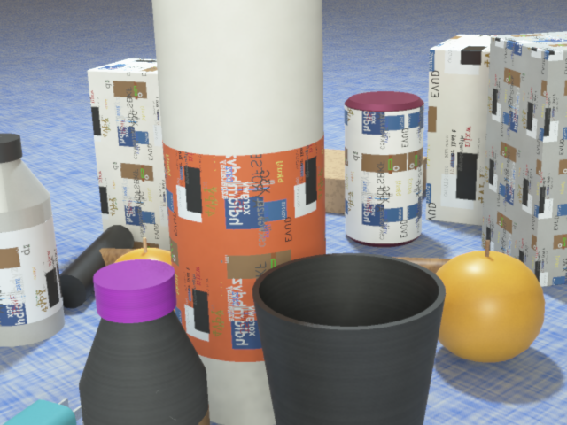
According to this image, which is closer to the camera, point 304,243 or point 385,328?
point 385,328

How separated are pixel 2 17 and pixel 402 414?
2598 mm

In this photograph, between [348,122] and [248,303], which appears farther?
[348,122]

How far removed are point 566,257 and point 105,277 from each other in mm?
429

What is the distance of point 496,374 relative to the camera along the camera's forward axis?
53.8 cm

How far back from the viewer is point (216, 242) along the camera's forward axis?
1.506 ft

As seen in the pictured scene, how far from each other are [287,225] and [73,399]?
17.5 cm

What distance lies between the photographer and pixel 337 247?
753mm

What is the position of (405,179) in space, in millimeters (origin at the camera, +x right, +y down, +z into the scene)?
(100, -27, 730)

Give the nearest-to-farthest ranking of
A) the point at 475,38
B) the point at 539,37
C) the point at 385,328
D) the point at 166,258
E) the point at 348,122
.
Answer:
the point at 385,328, the point at 166,258, the point at 539,37, the point at 348,122, the point at 475,38

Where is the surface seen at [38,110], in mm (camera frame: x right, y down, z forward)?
(-371, -155, 1345)

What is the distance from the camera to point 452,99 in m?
0.769

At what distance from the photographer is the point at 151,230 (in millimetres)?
746

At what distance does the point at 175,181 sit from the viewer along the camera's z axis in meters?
0.465

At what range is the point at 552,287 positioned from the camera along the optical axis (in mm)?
660

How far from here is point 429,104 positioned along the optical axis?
77.9 centimetres

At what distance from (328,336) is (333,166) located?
51.0 centimetres
